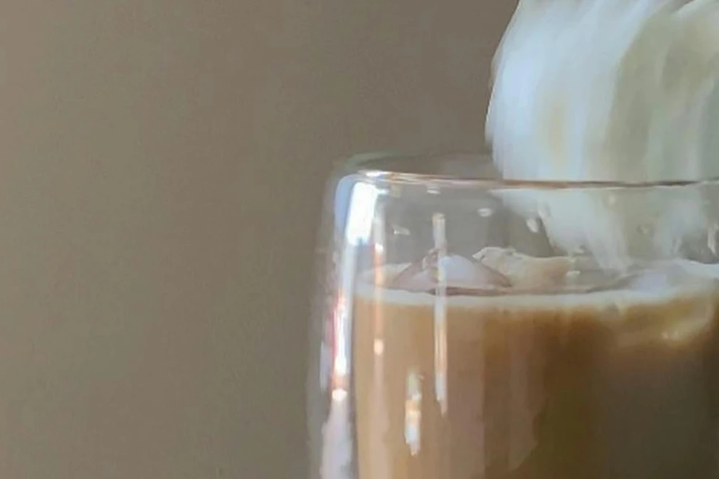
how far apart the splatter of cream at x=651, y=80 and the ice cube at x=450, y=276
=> approx. 4.9 centimeters
